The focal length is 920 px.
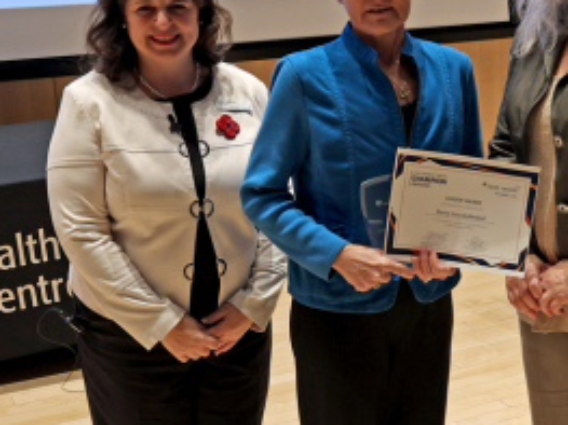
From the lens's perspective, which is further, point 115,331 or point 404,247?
point 115,331

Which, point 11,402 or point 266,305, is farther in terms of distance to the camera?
point 11,402

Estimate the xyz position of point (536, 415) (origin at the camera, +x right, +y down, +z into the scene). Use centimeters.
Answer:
(51, 41, 182)

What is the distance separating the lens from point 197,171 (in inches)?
68.9

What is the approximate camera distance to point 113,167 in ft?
5.66

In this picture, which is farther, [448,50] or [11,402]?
[11,402]

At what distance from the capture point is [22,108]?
443cm

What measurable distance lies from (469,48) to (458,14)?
0.68m

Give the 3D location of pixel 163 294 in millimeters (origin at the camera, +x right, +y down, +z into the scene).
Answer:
(-231, 158, 1795)

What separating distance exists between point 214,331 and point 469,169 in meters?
0.61

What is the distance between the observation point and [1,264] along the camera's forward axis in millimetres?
3464

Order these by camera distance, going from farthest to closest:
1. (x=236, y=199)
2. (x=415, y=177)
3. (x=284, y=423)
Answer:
(x=284, y=423) → (x=236, y=199) → (x=415, y=177)

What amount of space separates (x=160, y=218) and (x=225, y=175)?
15cm

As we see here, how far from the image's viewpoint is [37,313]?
358cm

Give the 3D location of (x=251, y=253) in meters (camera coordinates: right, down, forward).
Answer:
(-0.06, 0.08, 1.87)

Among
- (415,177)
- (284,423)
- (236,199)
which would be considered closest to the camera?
(415,177)

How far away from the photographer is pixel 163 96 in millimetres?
1789

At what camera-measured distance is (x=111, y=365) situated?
1.82 metres

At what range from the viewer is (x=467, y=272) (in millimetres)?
4785

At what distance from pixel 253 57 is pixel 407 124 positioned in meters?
2.87

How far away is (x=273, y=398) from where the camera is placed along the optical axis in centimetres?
335

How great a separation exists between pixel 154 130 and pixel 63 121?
166mm

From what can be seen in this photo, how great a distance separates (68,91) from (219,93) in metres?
0.28
